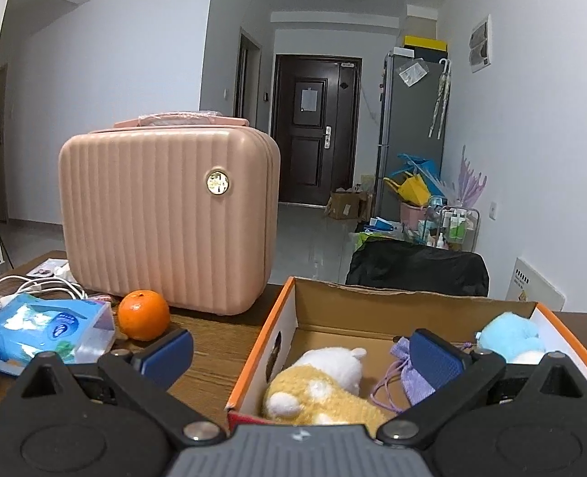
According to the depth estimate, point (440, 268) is 3.6 ft from the camera.
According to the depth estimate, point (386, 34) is 12.8 ft from the camera.
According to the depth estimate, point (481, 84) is 5.8 ft from the camera.
